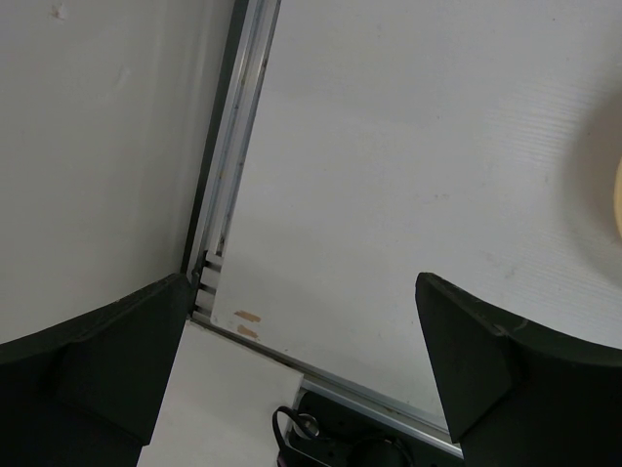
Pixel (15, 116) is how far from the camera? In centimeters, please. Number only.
25.8
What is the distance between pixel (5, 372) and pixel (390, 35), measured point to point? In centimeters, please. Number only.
37.3
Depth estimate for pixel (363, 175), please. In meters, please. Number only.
0.372
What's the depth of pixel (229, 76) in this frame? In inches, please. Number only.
17.6
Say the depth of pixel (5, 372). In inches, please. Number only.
2.5
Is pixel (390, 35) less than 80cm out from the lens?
Yep.
